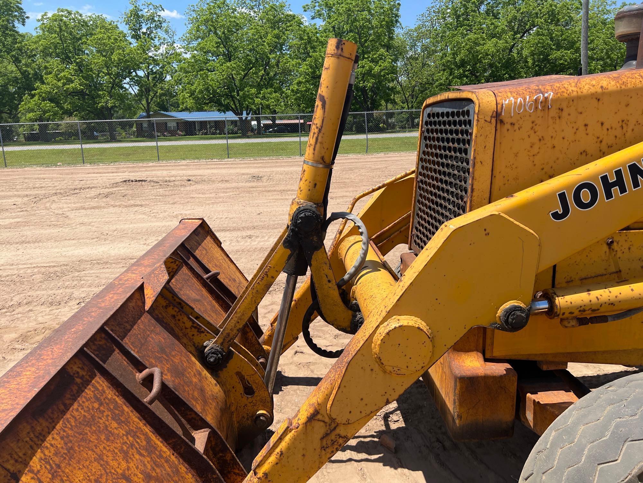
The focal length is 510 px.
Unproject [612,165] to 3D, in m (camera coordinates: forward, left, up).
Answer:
(1.93, -1.10, 0.29)

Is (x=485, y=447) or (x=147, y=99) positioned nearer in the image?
(x=485, y=447)

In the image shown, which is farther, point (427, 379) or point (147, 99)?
point (147, 99)

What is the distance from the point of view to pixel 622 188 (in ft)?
6.37

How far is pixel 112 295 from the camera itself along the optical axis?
2.53 metres

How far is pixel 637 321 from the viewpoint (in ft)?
7.40

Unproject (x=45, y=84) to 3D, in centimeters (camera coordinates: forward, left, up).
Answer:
(4953, 2666, 1511)

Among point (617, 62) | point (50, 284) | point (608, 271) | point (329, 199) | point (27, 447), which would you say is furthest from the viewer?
point (617, 62)

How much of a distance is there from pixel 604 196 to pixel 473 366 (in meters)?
0.87

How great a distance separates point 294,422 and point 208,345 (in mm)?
948

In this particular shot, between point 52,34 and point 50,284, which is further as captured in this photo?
point 52,34

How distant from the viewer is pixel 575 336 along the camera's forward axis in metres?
2.26

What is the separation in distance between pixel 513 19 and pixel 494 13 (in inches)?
166

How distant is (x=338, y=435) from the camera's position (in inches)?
75.2

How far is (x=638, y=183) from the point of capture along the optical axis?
1945 mm

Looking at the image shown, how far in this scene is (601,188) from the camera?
6.32ft

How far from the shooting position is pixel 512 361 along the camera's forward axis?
7.95ft

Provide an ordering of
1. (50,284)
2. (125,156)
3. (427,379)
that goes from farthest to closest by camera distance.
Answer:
(125,156)
(50,284)
(427,379)

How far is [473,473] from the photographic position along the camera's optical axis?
113 inches

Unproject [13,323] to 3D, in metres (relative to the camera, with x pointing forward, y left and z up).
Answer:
(4.87, 2.92, -0.77)

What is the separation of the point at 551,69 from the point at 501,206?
144 feet

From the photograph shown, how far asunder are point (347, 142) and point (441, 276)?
24.6 meters

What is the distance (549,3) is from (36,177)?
131 feet
